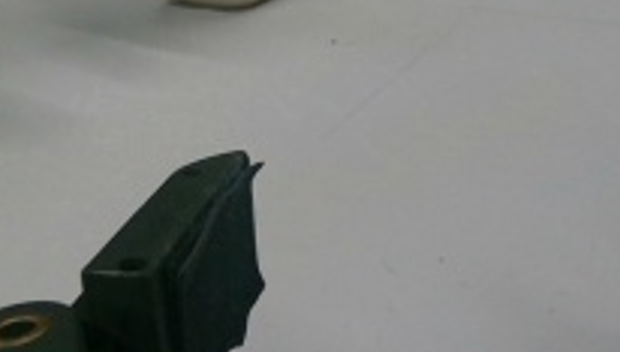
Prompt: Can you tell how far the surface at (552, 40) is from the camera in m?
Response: Approximately 0.290 m.

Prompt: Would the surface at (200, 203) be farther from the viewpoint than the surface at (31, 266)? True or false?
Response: false

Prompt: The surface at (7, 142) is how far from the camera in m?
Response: 0.308 m.

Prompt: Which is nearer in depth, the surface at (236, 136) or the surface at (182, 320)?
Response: Should be the surface at (182, 320).

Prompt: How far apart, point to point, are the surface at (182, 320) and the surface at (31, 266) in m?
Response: About 0.177 m.

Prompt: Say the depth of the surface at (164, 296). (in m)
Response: I'd estimate 0.073 m.

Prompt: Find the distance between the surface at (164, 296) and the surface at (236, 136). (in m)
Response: It's about 0.204 m.

